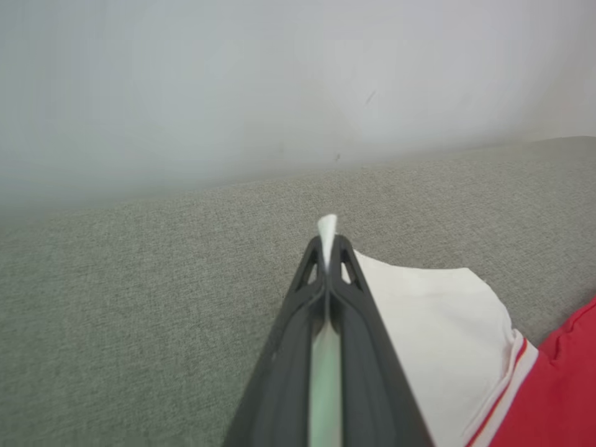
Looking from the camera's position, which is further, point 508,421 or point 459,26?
point 459,26

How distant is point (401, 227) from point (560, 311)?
0.118 m

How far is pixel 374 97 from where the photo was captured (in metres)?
0.379

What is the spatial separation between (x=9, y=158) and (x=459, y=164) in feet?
1.477

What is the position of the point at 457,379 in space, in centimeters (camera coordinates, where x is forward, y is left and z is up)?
(14.6, -7.9, -7.8)

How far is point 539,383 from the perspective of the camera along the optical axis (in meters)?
0.146

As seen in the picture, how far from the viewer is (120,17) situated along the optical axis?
24.3 cm

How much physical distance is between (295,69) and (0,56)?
0.248 meters

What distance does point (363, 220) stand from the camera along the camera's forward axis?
0.752 ft

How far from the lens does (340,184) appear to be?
0.867 ft

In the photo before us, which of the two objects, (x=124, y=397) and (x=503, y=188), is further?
(x=503, y=188)

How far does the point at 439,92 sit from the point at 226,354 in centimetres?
42.7

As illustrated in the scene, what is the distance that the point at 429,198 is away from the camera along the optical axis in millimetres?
260

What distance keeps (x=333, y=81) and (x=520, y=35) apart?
286mm

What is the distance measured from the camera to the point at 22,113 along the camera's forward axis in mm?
269

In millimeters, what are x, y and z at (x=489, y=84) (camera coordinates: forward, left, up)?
(425, -289, 211)

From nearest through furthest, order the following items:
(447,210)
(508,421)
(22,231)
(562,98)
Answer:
(508,421) < (22,231) < (447,210) < (562,98)

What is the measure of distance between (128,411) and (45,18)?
28.1 centimetres

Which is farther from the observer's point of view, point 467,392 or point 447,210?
point 447,210

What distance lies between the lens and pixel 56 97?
269 mm

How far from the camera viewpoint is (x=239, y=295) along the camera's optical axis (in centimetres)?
17.2

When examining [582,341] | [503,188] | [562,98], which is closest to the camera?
[582,341]

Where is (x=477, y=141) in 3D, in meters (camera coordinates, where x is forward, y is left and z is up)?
(0.516, -0.323, 0.148)
